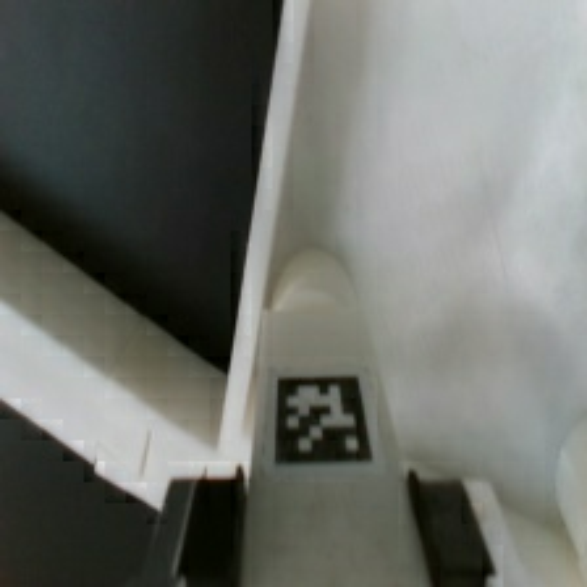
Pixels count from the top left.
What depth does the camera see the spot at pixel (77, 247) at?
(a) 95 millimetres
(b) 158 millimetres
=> b
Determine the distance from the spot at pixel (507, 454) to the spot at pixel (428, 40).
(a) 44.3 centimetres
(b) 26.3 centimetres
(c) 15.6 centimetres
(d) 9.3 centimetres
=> d
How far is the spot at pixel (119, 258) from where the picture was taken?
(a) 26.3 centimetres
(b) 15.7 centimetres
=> b
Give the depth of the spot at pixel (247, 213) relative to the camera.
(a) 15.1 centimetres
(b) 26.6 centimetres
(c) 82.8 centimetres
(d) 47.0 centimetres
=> a
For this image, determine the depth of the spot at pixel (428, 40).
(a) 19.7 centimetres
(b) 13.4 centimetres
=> b
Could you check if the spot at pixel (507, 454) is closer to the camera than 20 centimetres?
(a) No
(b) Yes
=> b
